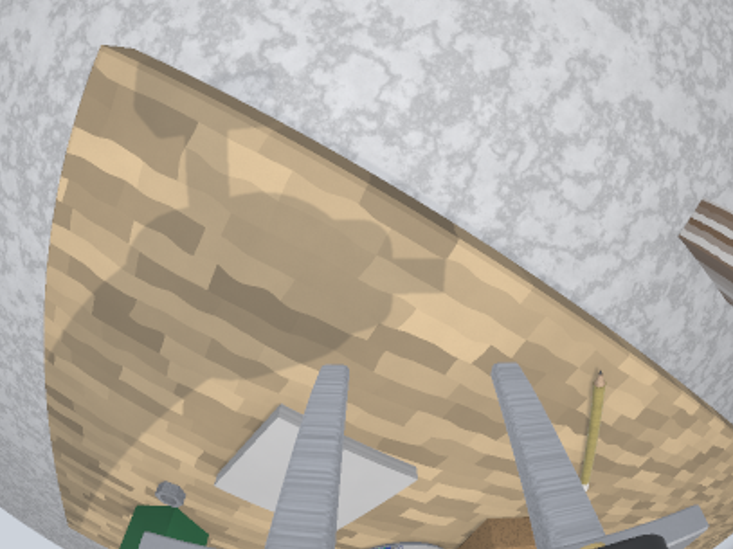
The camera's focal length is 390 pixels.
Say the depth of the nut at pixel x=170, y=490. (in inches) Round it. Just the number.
9

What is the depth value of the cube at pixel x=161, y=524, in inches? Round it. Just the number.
9

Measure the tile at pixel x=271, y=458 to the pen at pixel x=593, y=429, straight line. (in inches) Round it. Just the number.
7

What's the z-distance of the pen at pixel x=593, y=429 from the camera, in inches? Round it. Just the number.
8

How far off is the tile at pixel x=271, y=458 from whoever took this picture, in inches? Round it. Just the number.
8

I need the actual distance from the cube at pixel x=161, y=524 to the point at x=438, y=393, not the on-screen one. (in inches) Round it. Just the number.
10

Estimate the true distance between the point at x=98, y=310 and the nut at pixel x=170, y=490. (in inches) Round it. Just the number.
6

